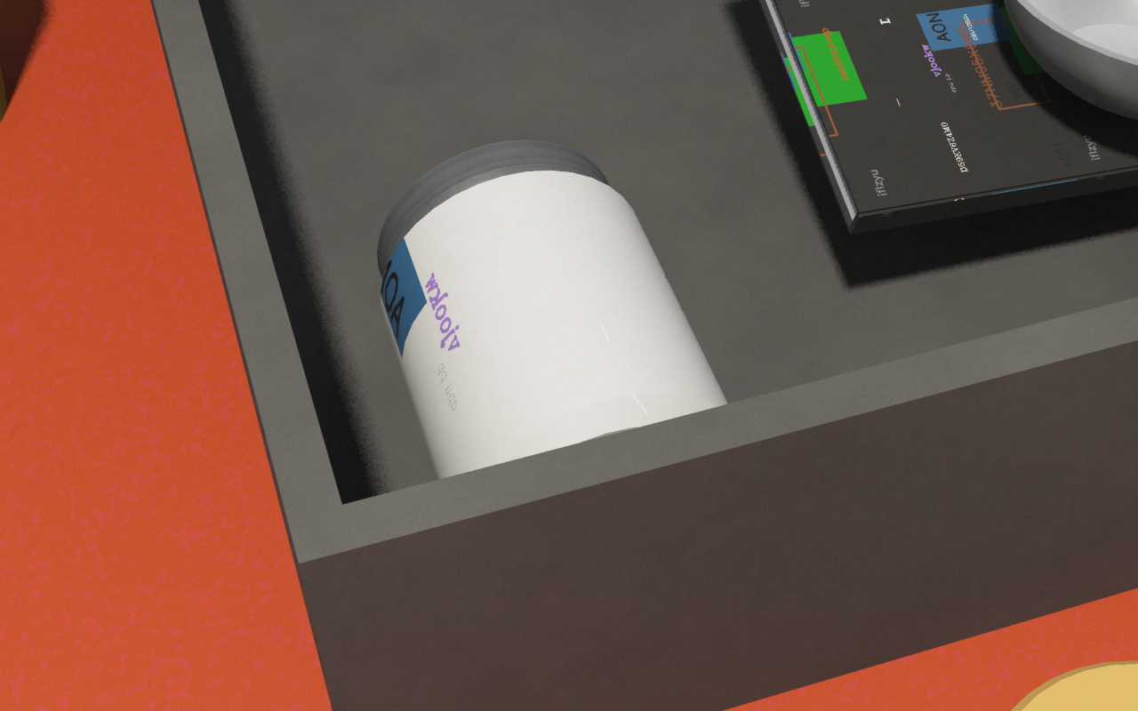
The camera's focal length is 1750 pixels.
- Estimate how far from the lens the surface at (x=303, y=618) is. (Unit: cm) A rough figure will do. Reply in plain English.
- The camera depth at the surface at (x=303, y=618) is 51 centimetres.
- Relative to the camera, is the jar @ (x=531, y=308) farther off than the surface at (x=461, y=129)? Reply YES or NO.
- NO
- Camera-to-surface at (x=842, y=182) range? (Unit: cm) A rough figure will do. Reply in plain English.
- The estimated depth of the surface at (x=842, y=182) from the camera is 53 centimetres.
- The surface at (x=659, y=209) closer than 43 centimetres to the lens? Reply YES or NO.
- NO
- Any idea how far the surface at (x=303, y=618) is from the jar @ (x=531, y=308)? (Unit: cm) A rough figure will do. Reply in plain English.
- The straight-line distance between the surface at (x=303, y=618) and the jar @ (x=531, y=308) is 12 centimetres.
